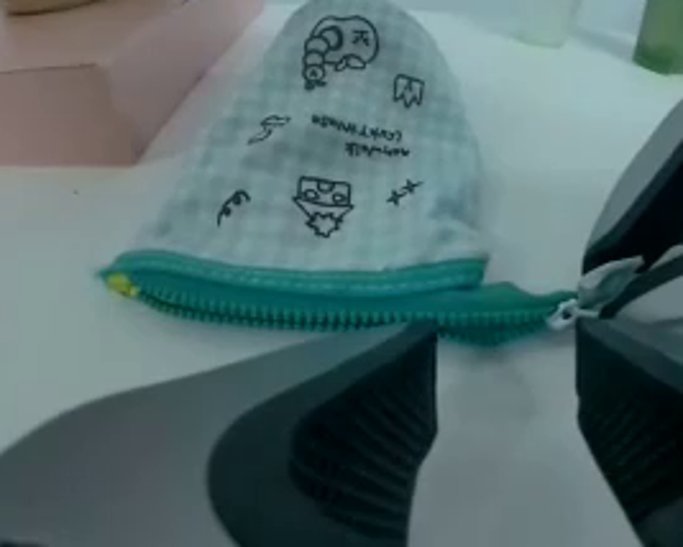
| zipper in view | yes |
